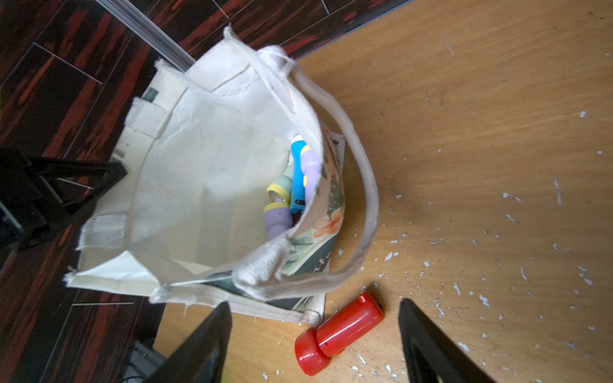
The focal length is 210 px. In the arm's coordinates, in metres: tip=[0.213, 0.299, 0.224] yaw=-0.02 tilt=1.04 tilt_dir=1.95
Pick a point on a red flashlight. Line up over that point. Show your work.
Red flashlight: pixel (342, 332)
Going straight down, the gripper lands at: (410, 309)
Offset right in the image ≈ -0.076 m
Offset up in the image ≈ -0.025 m
Image right, in the arm's axes = (cos(yaw), sin(yaw)) = (cos(-0.02), sin(-0.02)) = (1.000, -0.020)
Image up, in the arm's axes = (-sin(yaw), cos(yaw)) = (0.020, 1.000)
Move = offset right × image right + offset up × image up = -0.076 × (1.000, -0.020) + (-0.025) × (0.020, 1.000) = (-0.076, -0.023) m
Goal = tip + move = (0.213, 0.299) + (-0.076, -0.023) = (0.137, 0.276) m
Length of the move = √((-0.076)² + (-0.023)²) = 0.079 m
Lined up before the move (within 0.02 m)? 0.079 ≥ 0.02, so no
